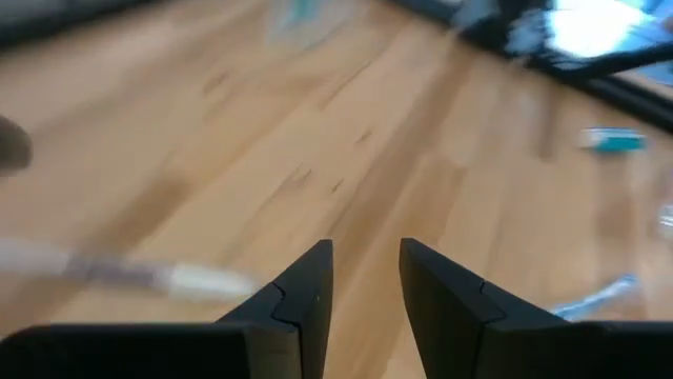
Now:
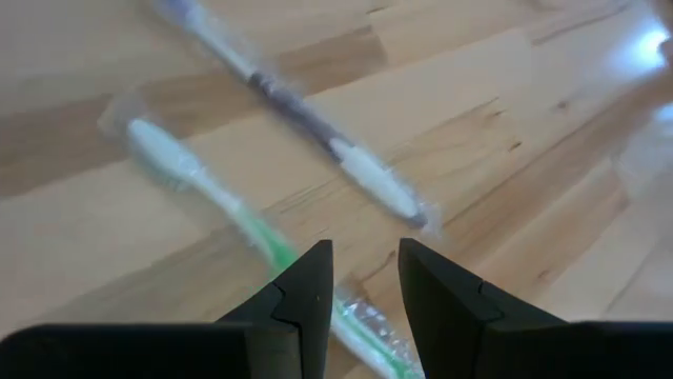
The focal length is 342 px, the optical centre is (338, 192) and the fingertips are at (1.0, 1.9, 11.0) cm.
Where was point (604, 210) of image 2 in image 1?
[444, 189]
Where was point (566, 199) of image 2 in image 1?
[404, 199]
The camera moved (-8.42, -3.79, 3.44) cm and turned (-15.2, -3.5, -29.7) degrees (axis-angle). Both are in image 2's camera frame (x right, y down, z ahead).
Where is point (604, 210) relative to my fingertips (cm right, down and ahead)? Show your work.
In image 1: (444, 189)
Lens distortion: small
With the camera's turn undone = (444, 189) rotated by (15.2, 3.5, 29.7) degrees = (479, 161)
Parallax in x = 479 - 604 = -125 px
Pixels from centre = 479 - 338 = 141 px
Depth = (focal length * move right - pixels from centre * move ahead) / parallax = (342 * (-8.42) - 141 * 3.44) / (-125) = (-2879.64 - 485.04) / (-125) = -3364.68 / (-125) = 26.9 cm
Right of the camera ≈ 21.2 cm
Down from the camera ≈ 1.4 cm
From the fingertips = (right, down, depth) - fingertips = (21.2, 1.4, 26.9) - (1.0, 1.9, 11.0) = (20.2, -0.5, 15.9) cm
Is that point where the fingertips would close? no
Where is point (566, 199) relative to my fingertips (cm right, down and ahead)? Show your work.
In image 1: (404, 199)
Lens distortion: small
With the camera's turn undone = (404, 199) rotated by (15.2, 3.5, 29.7) degrees = (437, 149)
Parallax in x = 437 - 566 = -129 px
Pixels from centre = 437 - 338 = 99 px
Depth = (focal length * move right - pixels from centre * move ahead) / parallax = (342 * (-8.42) - 99 * 3.44) / (-129) = (-2879.64 - 340.56) / (-129) = -3220.2 / (-129) = 25.0 cm
Right of the camera = (x - centre x) * depth / focal length = (566 - 338) * 25.0 / 342 = 16.7 cm
Down from the camera = (y - centre y) * depth / focal length = (199 - 192) * 25.0 / 342 = 0.5 cm
From the fingertips = (right, down, depth) - fingertips = (16.7, 0.5, 25.0) - (1.0, 1.9, 11.0) = (15.7, -1.4, 14.0) cm
Is that point where the fingertips would close? no
